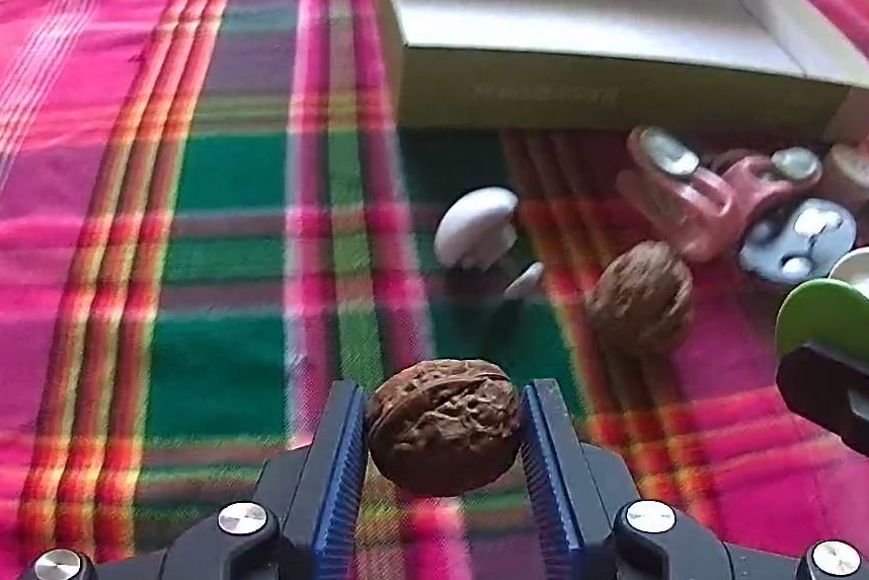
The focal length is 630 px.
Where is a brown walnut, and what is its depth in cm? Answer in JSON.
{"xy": [443, 439], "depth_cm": 10.4}
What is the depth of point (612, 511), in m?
0.078
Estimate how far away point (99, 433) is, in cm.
13.3
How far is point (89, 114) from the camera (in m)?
0.208
